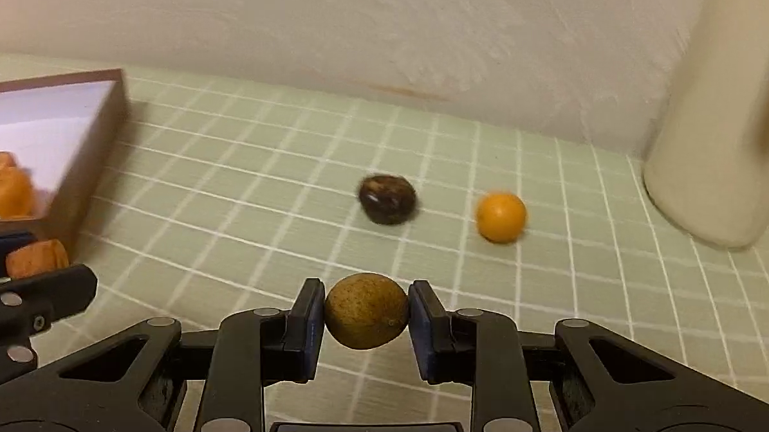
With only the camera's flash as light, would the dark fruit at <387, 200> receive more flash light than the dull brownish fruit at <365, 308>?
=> no
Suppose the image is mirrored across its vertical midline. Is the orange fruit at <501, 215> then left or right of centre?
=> left
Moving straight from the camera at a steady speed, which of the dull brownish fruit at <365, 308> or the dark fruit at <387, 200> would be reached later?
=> the dark fruit
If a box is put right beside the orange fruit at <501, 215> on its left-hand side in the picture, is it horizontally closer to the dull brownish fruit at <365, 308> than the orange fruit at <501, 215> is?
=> yes
